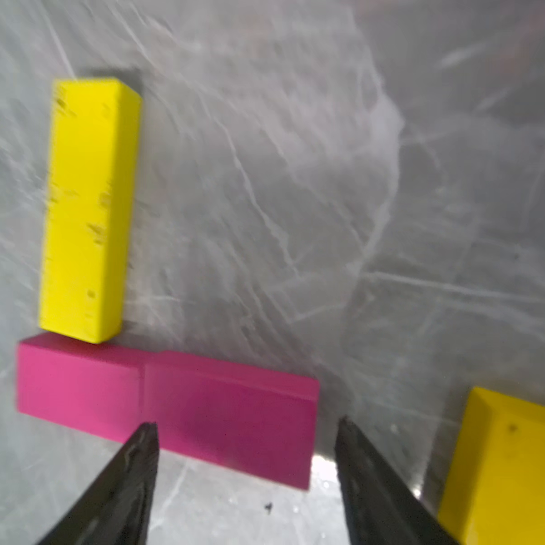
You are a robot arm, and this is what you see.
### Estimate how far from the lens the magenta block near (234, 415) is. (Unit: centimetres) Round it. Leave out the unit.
10

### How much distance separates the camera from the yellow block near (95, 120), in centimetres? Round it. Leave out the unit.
11

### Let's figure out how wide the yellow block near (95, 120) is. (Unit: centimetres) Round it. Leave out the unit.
3

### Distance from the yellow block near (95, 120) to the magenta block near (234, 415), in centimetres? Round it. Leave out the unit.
11

